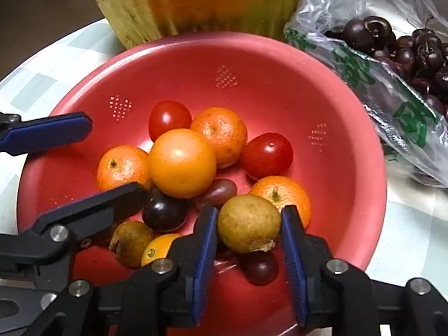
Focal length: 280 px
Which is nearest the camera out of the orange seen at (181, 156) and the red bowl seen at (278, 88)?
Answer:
The orange
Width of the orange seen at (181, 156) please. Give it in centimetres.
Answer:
3.5 centimetres
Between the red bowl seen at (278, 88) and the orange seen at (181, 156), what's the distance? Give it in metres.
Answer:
0.079 metres
